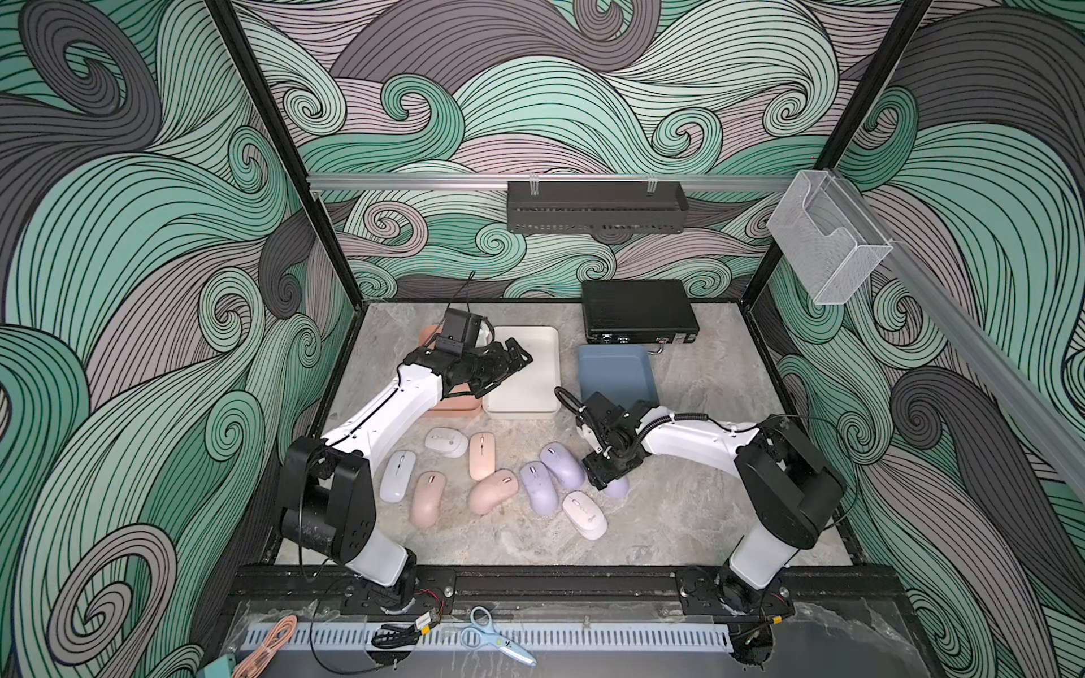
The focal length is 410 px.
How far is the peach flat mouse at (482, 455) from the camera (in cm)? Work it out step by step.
Actual span ≈ 10.2 cm
Edges: (482, 431), (482, 479)
Span in the image = 479 - 431 = 48 px
Depth = focal length * actual span / span in the image = 410 * 10.2 / 48 = 87.1 cm
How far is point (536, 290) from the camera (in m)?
1.26
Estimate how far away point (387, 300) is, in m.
1.28
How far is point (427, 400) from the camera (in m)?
0.59
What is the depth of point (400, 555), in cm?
63.7
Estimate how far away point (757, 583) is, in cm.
61.4
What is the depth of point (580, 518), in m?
0.82
